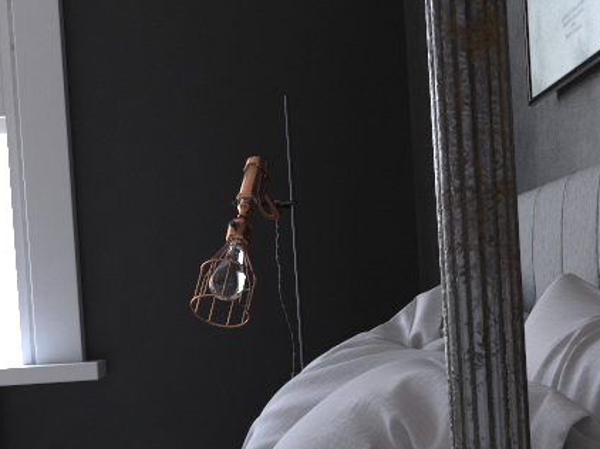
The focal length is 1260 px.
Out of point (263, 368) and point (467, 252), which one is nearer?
point (467, 252)

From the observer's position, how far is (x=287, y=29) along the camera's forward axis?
5327mm

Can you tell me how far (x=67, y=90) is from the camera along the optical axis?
523 centimetres

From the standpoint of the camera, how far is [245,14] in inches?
210

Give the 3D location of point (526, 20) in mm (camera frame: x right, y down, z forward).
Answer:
(532, -475, 2982)

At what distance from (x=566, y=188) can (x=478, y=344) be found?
184cm

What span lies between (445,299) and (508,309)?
0.03 m

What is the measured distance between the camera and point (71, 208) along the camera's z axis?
16.7ft

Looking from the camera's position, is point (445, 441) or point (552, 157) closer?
point (445, 441)

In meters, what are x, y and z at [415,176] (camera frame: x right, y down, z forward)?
(0.48, -0.20, 5.25)

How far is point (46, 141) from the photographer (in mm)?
5105

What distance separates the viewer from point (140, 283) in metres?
5.22

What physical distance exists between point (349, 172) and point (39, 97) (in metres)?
1.27

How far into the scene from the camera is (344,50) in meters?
5.33

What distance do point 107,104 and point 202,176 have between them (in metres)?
0.48

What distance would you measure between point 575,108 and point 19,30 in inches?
116

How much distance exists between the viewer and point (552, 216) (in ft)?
7.81

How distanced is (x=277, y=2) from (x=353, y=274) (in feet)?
3.82

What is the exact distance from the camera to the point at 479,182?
0.51m

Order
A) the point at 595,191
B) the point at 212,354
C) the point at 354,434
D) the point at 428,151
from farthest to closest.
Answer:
the point at 212,354 → the point at 428,151 → the point at 595,191 → the point at 354,434

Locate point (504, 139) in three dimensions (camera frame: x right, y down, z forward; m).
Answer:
(0.08, -0.03, 0.51)

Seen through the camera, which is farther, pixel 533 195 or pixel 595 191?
pixel 533 195

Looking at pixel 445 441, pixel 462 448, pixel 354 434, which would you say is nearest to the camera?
pixel 462 448
